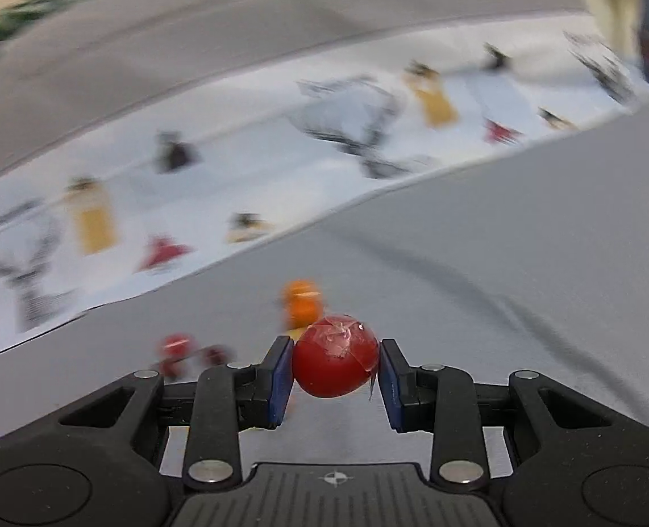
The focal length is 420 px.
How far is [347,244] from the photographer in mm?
545

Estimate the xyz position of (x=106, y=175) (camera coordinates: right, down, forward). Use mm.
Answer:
(-356, -141, 618)

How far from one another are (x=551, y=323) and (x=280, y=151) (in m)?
0.49

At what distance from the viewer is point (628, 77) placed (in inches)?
28.24

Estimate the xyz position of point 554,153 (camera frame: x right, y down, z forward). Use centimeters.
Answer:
(38.5, -18.3, 62.2)

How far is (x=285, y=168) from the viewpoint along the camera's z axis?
2.223 feet

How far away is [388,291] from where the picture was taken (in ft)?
1.48

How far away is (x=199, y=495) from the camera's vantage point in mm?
53

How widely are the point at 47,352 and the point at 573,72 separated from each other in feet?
3.56

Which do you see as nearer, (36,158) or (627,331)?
(627,331)

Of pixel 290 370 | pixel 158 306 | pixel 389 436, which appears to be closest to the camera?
pixel 290 370

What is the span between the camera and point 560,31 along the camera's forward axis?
71.5cm

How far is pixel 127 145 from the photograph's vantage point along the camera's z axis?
61.5 centimetres

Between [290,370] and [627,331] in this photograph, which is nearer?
[290,370]

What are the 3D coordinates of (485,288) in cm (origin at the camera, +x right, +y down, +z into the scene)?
(16.4, 2.6, 41.4)

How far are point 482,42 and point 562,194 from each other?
1.222ft

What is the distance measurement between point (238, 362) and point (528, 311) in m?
0.29

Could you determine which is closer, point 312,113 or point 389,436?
point 389,436

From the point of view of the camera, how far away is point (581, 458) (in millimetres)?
55

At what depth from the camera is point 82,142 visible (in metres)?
0.59

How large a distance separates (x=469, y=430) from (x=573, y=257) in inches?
16.86

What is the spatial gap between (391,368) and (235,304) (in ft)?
1.34

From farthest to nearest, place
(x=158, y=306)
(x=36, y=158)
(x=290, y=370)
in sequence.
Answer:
(x=36, y=158), (x=158, y=306), (x=290, y=370)
